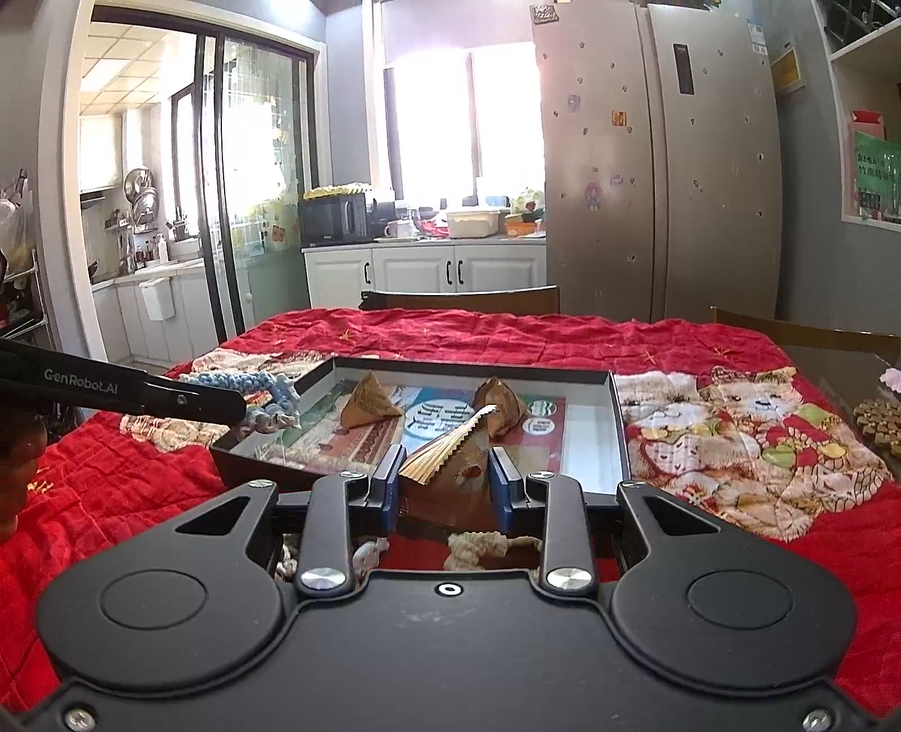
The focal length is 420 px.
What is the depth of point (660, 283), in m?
1.338
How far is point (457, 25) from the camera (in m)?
1.896
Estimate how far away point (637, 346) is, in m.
0.555
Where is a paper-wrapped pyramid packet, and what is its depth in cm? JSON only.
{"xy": [367, 405], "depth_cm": 39.3}
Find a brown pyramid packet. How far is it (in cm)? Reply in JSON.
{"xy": [493, 392], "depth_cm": 36.8}
